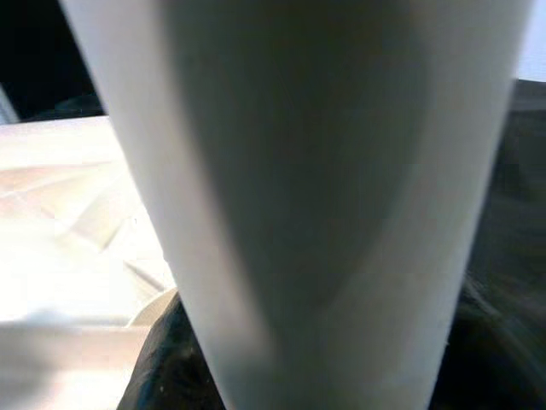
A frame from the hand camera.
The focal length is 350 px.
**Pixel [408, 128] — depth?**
5.3 centimeters

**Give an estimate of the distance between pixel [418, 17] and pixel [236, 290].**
5.2 centimeters

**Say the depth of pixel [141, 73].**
4.5 centimeters

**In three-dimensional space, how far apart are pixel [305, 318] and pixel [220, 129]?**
3.7 centimeters

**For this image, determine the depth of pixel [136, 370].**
6.4 centimeters

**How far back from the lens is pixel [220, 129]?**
5.0 centimeters

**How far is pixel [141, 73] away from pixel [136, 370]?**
5.2 centimeters

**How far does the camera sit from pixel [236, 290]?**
6.2 centimeters

